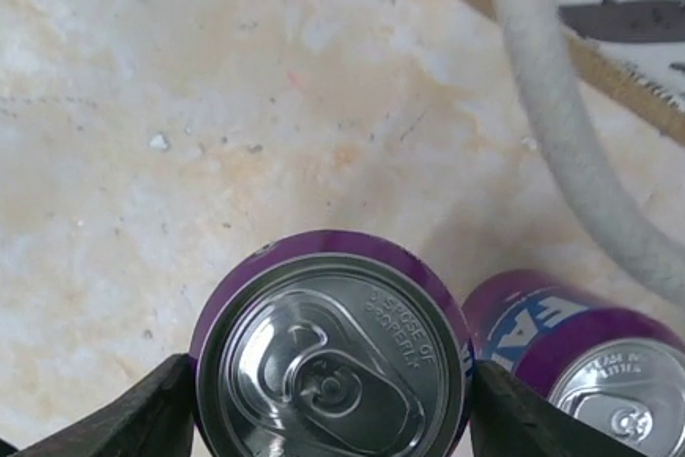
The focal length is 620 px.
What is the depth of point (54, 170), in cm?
27.9
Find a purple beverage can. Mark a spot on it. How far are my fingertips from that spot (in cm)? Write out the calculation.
Where the fingertips would meet: at (341, 364), depth: about 14.9 cm
Purple beverage can: at (331, 350), depth: about 12.6 cm
Forward = object depth - fingertip depth = 12.6 - 14.9 = -2.3 cm
Right of the fingertips: about -0.2 cm
Down from the fingertips: about -0.6 cm
Straight-line distance = sqrt(forward^2 + right^2 + down^2) = sqrt((-2.3)^2 + (-0.2)^2 + (-0.6)^2) = 2.4 cm
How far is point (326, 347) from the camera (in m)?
0.13
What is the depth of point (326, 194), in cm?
28.7
